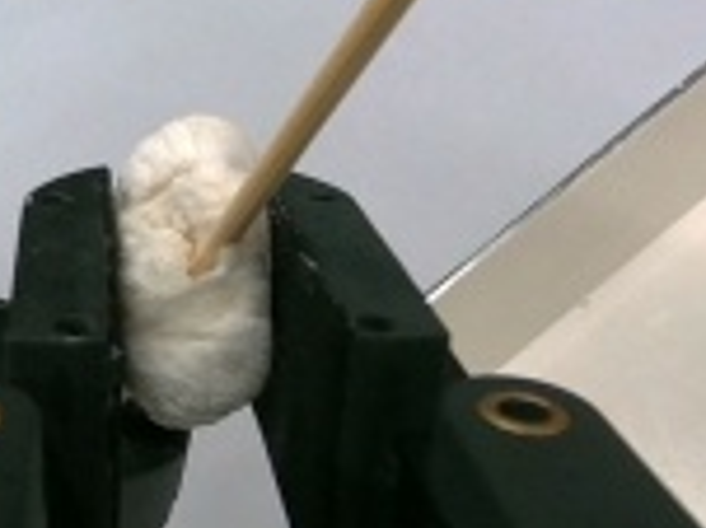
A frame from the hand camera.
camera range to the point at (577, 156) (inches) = 8
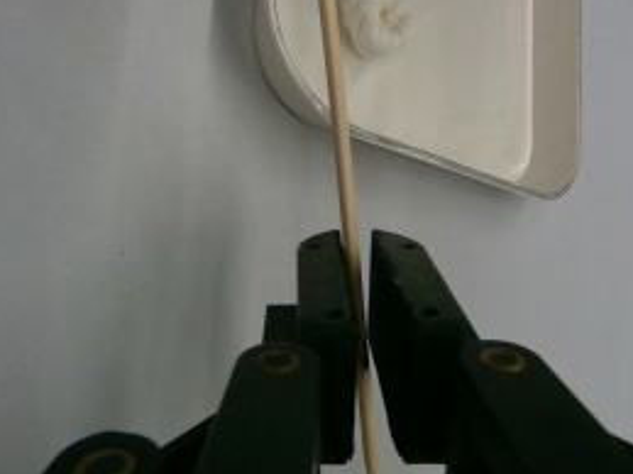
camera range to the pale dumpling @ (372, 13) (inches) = 6
